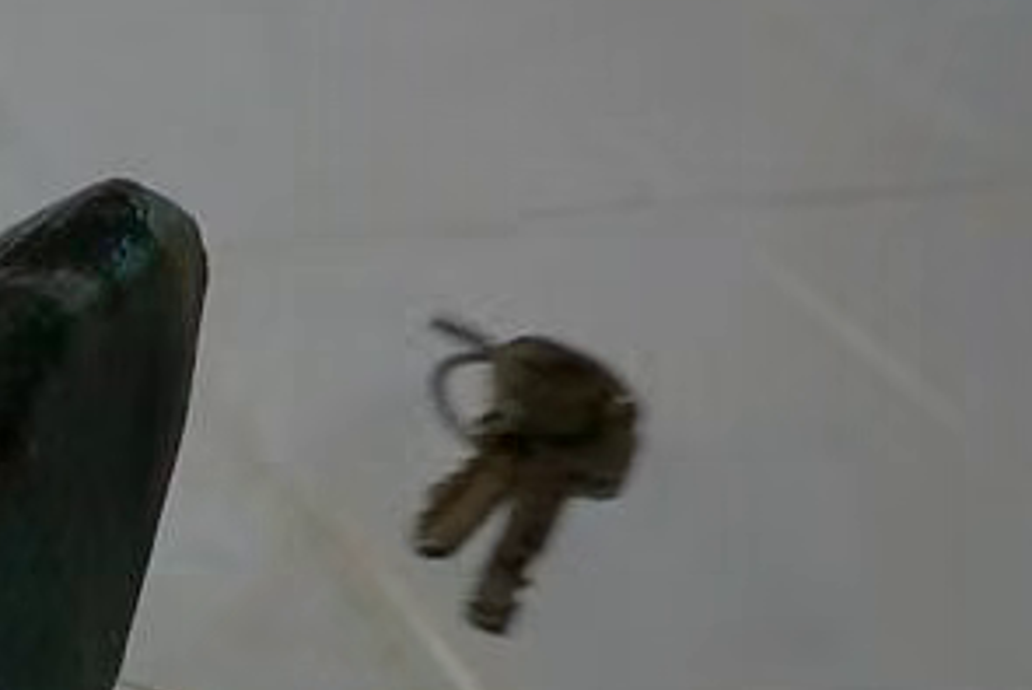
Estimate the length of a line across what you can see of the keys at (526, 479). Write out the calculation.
True size ≈ 2.4 cm
Edge pixels: (447, 473), (621, 488)
Size in pixels = sqrt((621 - 447)^2 + (488 - 473)^2) = 175 px
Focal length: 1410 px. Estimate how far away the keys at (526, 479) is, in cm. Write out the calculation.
Distance = focal length * true size / size in pixels = 1410 * 2.4 / 175 = 19.3 cm
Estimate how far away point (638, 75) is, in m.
0.317
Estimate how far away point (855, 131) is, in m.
0.327
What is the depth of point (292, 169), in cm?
23.8
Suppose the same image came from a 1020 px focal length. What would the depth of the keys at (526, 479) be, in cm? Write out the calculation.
Distance = focal length * true size / size in pixels = 1020 * 2.4 / 175 = 14.0 cm
